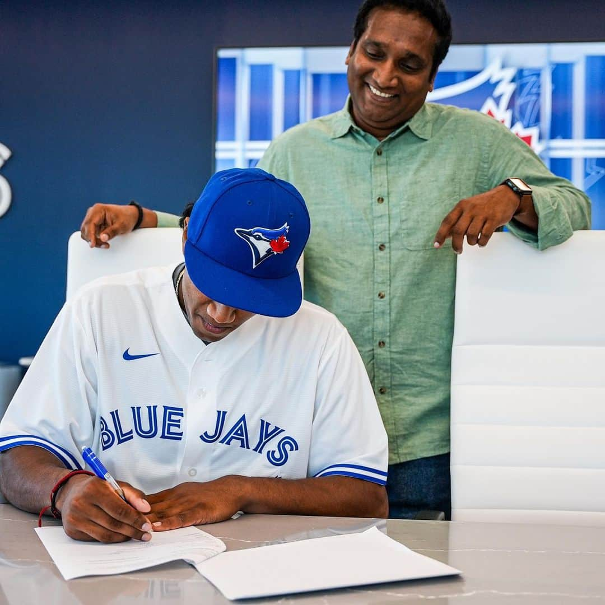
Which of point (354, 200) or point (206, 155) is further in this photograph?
point (206, 155)

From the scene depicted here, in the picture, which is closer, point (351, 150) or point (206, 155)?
point (351, 150)

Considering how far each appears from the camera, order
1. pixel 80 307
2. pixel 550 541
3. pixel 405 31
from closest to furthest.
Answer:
pixel 550 541, pixel 80 307, pixel 405 31

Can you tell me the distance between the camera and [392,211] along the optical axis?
1999 millimetres

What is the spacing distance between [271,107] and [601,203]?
161 cm

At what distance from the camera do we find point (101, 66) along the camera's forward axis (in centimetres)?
407

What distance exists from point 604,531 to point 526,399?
35 cm

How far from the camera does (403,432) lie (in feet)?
6.40

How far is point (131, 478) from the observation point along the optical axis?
153 centimetres

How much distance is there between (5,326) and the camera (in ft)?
13.6

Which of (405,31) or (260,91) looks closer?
(405,31)

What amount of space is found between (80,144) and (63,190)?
0.25 m

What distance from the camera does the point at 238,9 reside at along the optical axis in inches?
157

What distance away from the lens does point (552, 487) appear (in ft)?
5.42

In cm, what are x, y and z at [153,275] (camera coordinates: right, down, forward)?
(-31, -6, 167)

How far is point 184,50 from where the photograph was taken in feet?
13.2

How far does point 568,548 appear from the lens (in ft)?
4.17

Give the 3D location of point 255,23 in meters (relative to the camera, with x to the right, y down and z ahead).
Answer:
(-0.23, -1.38, 3.98)

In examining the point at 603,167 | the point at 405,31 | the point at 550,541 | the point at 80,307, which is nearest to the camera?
the point at 550,541

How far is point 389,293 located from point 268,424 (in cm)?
55

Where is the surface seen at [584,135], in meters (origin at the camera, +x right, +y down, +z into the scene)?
(1.29, -0.76, 3.69)

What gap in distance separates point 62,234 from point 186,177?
0.71 metres

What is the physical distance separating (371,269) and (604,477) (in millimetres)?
714
